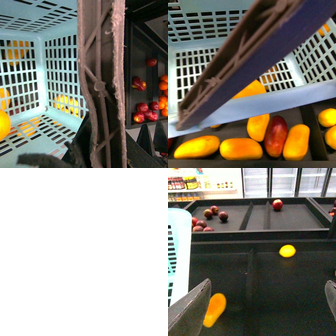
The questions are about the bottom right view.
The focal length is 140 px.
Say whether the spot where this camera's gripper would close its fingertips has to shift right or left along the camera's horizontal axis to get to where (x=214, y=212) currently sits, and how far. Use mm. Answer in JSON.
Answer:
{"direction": "left", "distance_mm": 297}

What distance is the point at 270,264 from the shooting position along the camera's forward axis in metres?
0.73

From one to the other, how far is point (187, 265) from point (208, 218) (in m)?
0.89

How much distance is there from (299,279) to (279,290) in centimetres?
11.8

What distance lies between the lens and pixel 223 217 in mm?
1008

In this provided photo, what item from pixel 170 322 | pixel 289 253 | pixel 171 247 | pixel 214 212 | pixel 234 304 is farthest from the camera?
pixel 214 212

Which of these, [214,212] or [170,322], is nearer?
[170,322]

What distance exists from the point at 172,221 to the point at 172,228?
0.048 ft

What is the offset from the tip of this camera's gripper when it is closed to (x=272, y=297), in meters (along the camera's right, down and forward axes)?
(0.075, 0.163, 0.468)

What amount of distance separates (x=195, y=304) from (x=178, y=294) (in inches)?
5.84

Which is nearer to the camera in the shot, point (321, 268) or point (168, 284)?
point (168, 284)

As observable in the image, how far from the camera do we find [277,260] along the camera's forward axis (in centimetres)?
75.3

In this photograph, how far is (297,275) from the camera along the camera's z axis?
0.66m

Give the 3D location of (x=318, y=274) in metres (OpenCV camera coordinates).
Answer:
(0.319, 0.108, 0.652)

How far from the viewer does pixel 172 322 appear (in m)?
0.06

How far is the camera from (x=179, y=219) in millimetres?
293

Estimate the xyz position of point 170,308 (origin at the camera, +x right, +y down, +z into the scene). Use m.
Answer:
(-0.041, 0.028, 0.071)

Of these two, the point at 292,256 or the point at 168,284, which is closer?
the point at 168,284

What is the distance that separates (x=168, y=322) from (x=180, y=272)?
0.18 m

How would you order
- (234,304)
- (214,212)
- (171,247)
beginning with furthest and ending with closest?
(214,212), (234,304), (171,247)

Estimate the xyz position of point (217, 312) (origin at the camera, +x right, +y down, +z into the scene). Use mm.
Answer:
(-110, 197, 450)

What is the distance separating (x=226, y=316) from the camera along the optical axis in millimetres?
483

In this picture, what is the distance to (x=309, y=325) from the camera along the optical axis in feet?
1.52

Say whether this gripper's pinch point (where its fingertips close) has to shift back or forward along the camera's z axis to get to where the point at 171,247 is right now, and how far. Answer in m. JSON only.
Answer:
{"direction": "forward", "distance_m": 0.237}

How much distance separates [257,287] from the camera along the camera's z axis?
0.61m

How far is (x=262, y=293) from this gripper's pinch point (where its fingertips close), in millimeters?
509
